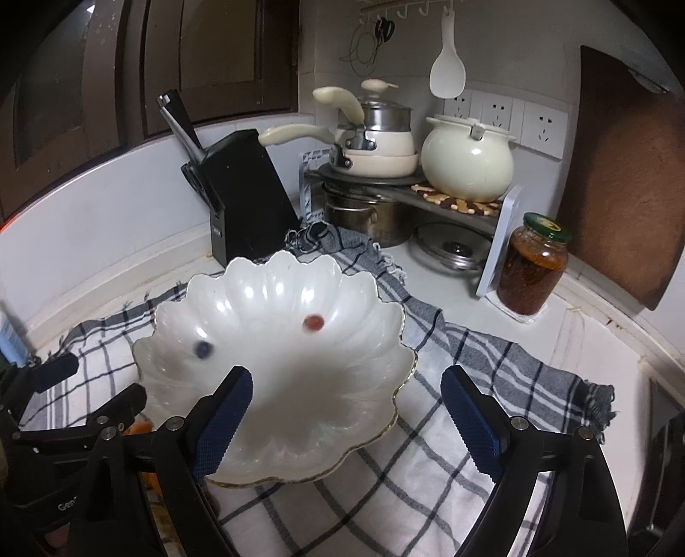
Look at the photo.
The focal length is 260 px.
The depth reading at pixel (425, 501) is 0.170 meters.
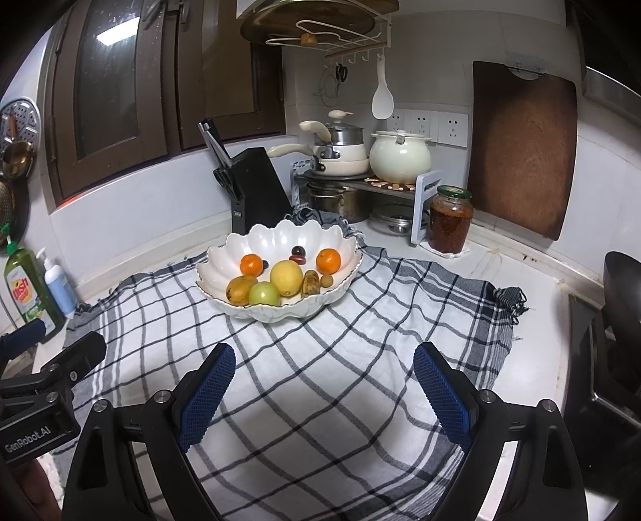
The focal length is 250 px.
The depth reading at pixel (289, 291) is 0.381 meters.
